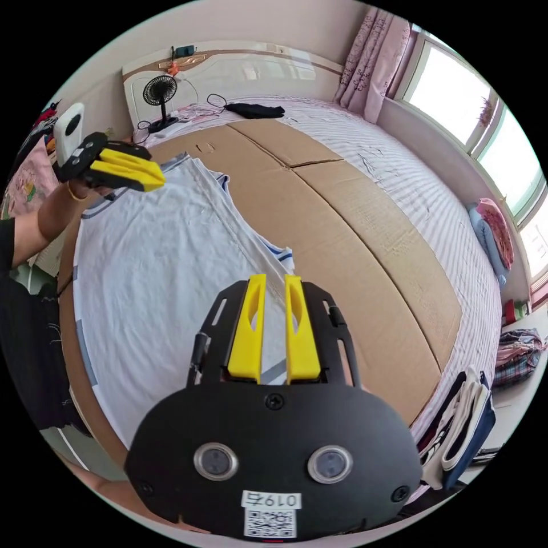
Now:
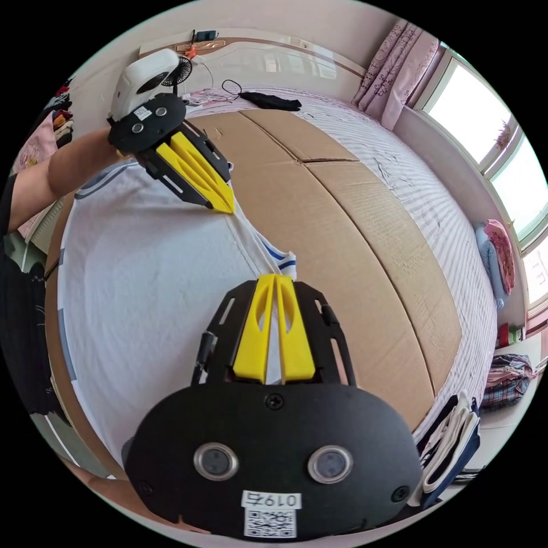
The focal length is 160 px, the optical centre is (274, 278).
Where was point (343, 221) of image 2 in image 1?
[331, 217]
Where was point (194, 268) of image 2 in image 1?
[206, 269]
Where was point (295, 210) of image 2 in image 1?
[288, 212]
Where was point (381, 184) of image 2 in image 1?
[365, 178]
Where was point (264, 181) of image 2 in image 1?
[258, 189]
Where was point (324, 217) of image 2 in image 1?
[314, 215]
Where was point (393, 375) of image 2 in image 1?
[394, 351]
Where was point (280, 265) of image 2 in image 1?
[279, 258]
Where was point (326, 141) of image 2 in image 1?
[311, 144]
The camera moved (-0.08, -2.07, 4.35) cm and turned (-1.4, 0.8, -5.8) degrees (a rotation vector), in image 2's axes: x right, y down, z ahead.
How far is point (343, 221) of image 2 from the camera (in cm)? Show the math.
In image 1: (331, 217)
Lens distortion: too large to triangulate
Depth ≈ 35.4 cm
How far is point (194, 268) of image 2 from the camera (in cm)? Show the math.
In image 1: (206, 269)
Lens distortion: too large to triangulate
Depth ≈ 24.1 cm
